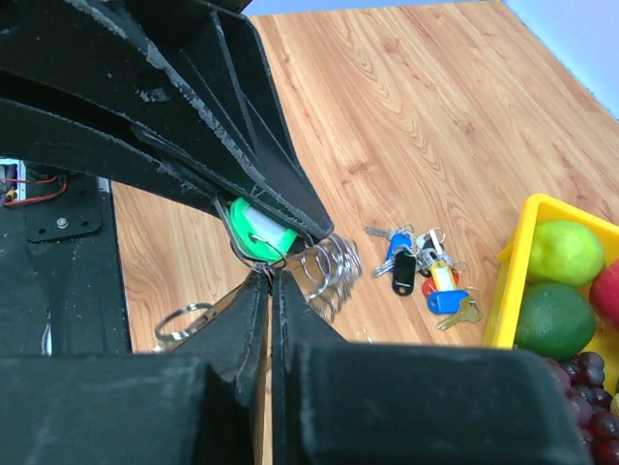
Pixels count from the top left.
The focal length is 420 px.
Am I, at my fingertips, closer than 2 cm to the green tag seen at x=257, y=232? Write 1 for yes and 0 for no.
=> 0
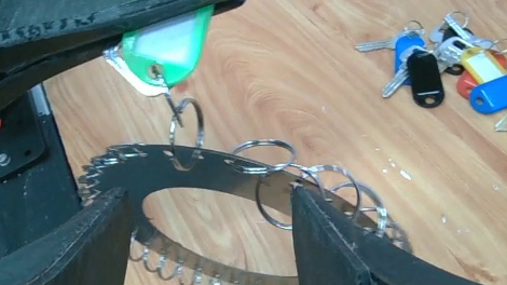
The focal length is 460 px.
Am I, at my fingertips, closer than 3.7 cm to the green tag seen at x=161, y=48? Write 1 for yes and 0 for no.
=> 0
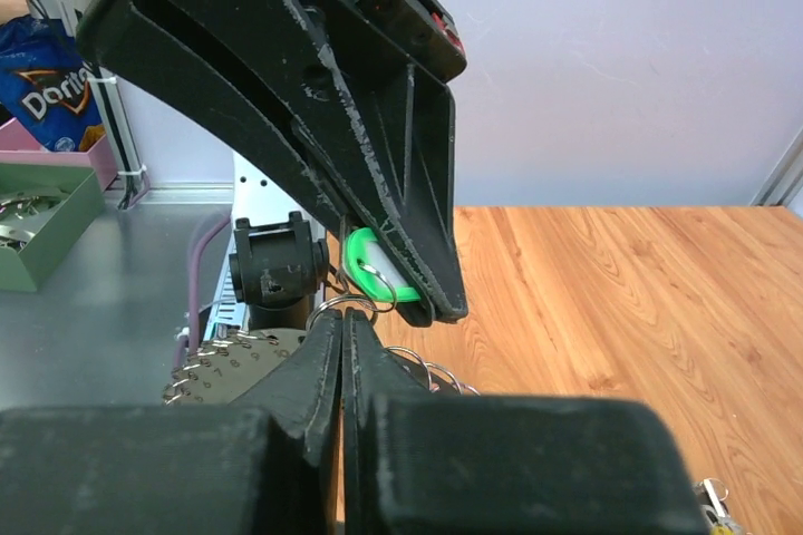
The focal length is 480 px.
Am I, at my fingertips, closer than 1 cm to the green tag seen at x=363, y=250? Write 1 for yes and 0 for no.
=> 0
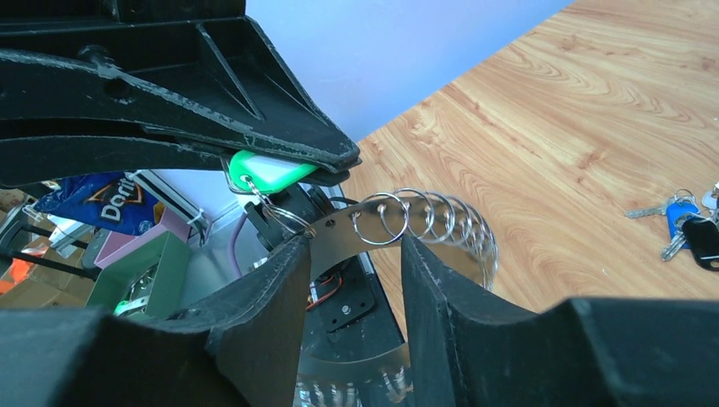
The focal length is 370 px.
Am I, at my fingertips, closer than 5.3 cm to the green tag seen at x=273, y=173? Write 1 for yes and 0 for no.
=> 1
